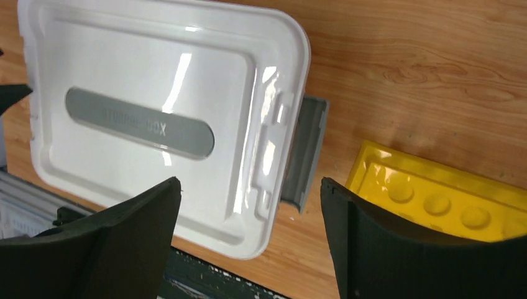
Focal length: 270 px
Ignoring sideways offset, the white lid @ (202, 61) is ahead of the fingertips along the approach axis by 10 centimetres.
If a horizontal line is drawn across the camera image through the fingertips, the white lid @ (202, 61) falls above it.
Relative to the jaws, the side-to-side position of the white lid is 4 centimetres left.
